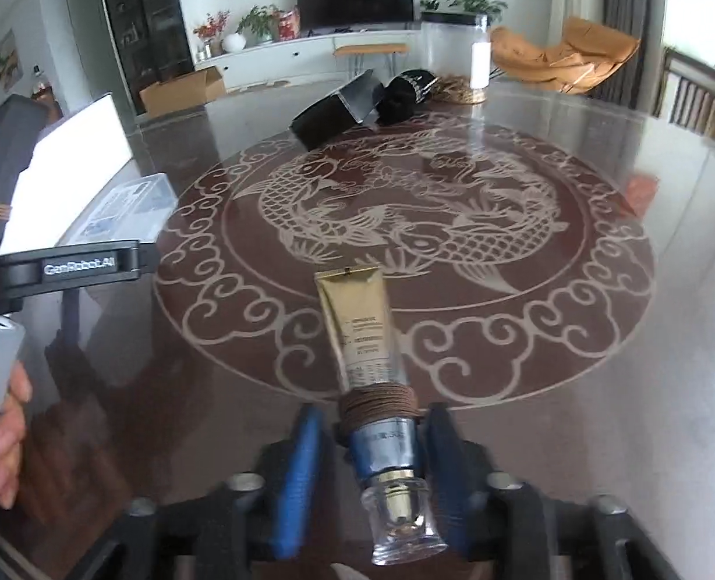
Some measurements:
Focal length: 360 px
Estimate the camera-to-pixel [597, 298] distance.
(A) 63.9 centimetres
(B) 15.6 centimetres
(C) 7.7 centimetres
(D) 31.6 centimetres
B
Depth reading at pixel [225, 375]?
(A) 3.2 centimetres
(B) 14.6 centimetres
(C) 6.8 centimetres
B
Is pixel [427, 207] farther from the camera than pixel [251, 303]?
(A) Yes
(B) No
A
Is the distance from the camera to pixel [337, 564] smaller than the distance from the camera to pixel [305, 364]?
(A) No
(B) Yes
B
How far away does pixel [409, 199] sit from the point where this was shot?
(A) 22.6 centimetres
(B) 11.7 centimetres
A
